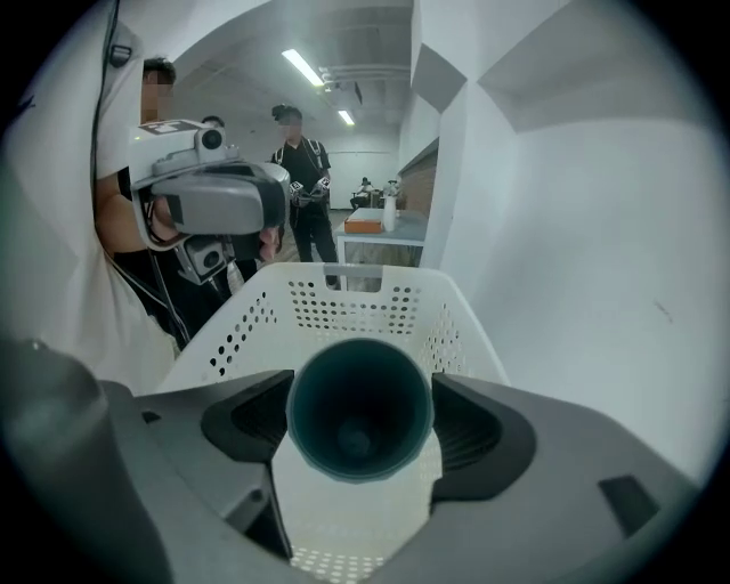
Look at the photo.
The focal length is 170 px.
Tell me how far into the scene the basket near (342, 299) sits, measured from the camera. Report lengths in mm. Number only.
251
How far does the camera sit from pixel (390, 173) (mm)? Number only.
4497
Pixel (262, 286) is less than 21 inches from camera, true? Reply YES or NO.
YES
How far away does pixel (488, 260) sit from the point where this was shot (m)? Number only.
0.618
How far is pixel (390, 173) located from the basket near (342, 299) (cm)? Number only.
547.9
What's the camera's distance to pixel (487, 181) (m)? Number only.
0.467
